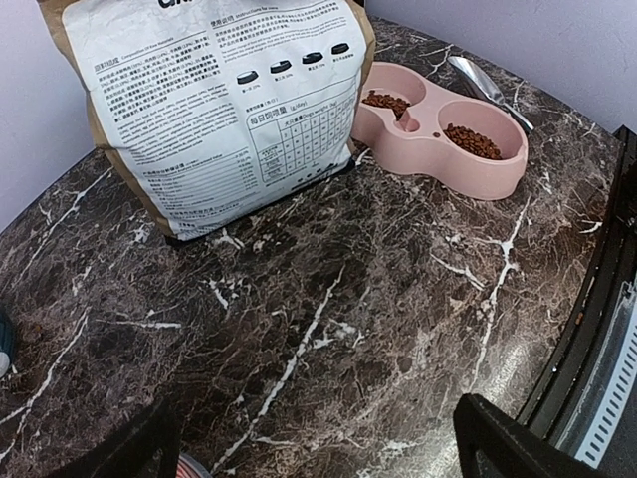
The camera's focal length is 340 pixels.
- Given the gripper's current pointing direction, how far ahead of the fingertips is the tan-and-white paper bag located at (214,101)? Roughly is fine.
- 0.21 m
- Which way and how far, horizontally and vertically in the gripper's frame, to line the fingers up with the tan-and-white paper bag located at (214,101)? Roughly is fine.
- 0.08 m to the left, then 0.09 m up
